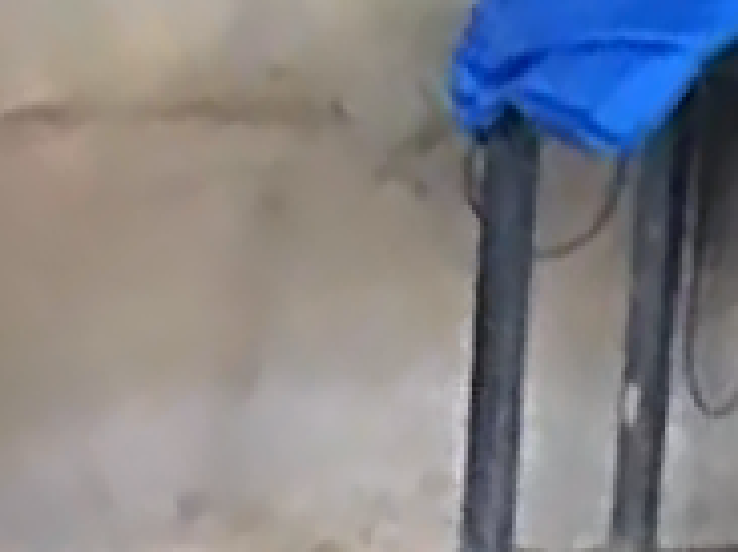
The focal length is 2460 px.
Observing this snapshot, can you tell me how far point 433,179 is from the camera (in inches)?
64.60

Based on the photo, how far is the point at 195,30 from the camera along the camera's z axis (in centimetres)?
161.3

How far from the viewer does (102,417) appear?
1686mm

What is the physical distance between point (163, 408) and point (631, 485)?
32.1cm

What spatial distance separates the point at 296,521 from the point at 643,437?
0.245 meters

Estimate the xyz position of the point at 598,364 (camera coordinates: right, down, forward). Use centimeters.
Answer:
(15.3, 5.9, 163.5)

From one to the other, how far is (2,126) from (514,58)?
1.324ft

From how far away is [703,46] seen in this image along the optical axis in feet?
4.214

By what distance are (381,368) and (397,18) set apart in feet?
0.769

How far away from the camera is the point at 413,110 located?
1.629 meters

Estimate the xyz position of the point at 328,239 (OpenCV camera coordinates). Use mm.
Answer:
(-26, -24, 1650)

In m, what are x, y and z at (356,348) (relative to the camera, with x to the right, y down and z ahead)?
(-0.008, 0.049, 1.662)

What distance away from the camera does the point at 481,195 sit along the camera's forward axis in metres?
1.469

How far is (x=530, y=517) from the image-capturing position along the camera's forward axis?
5.433ft

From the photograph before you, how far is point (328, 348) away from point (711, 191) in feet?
0.911

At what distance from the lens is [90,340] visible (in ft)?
5.494

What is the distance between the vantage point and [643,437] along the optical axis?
167.8 centimetres
